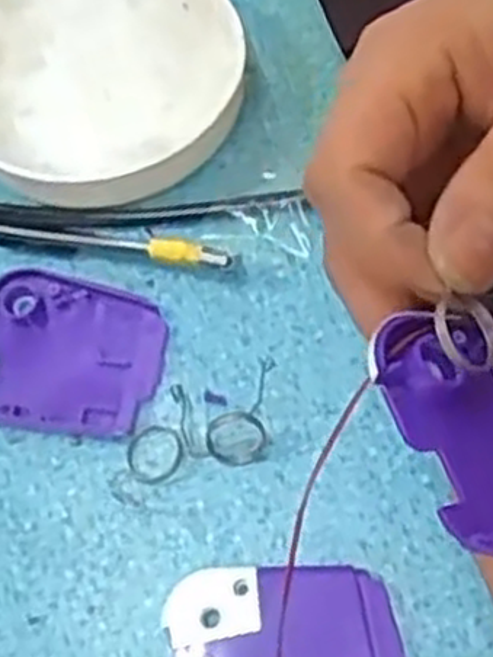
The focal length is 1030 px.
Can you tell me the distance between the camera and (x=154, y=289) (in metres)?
0.349

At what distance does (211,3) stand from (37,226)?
0.104 m

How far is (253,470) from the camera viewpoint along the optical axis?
0.323 m

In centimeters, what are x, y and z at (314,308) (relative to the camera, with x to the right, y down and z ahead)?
(2.3, -0.7, 34.3)

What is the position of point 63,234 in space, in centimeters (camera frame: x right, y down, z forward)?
(-6.2, -3.3, 35.4)

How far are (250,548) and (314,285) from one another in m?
0.088

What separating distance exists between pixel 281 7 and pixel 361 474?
19.1 cm

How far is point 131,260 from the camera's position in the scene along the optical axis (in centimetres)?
35.0

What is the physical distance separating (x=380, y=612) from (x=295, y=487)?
44mm

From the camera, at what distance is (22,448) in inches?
13.11

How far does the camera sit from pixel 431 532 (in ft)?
1.015

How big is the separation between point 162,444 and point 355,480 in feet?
0.200

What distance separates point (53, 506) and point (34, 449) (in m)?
0.020

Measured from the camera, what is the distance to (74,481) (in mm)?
327

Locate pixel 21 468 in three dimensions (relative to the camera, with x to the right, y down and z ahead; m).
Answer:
(-0.070, 0.043, 0.331)

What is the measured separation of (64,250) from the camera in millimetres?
355

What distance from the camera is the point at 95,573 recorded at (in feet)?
1.032

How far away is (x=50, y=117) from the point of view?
1.214ft
